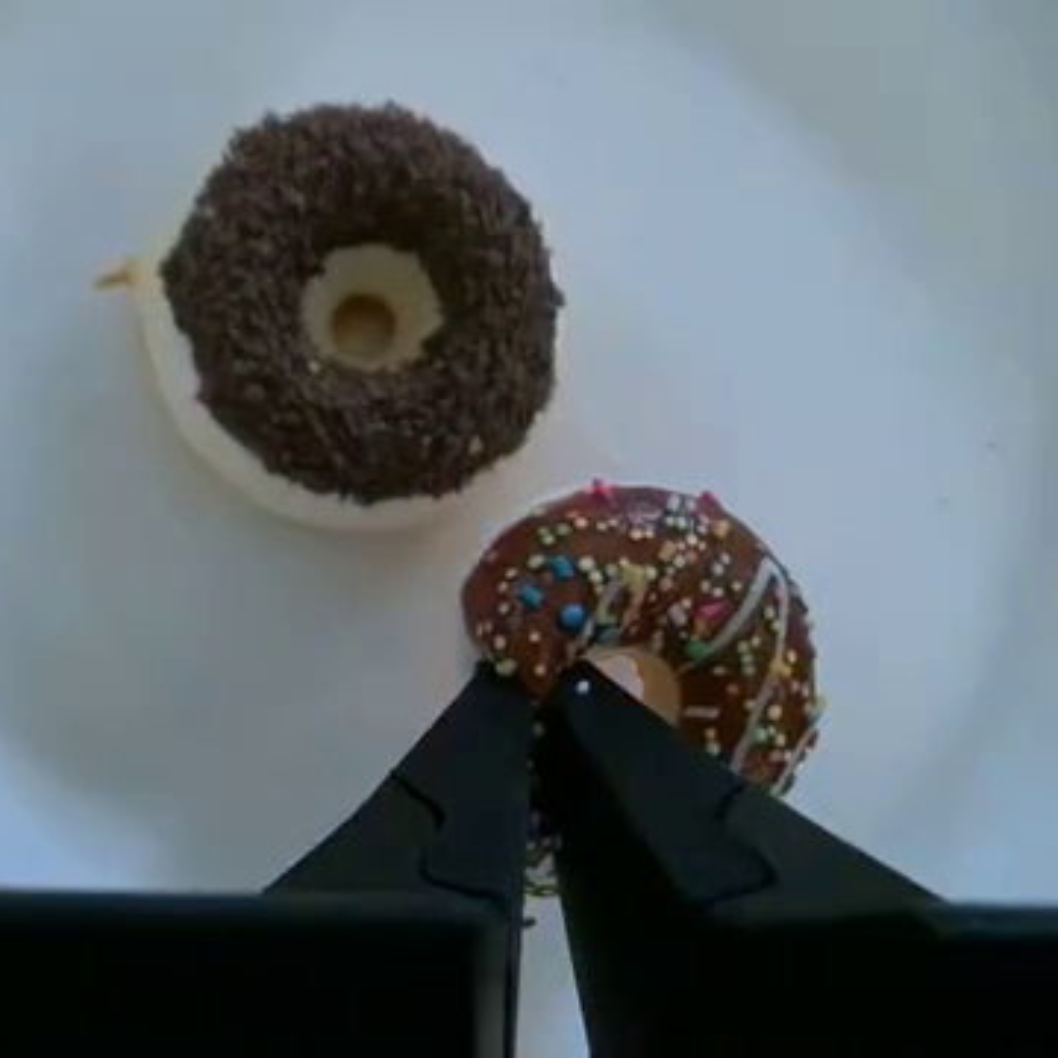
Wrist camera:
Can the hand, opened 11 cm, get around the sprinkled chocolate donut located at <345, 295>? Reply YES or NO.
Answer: YES.
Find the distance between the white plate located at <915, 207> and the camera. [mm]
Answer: 147 mm.
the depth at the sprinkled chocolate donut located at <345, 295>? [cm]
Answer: 11 cm.
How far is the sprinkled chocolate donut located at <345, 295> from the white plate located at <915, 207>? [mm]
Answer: 98 mm.
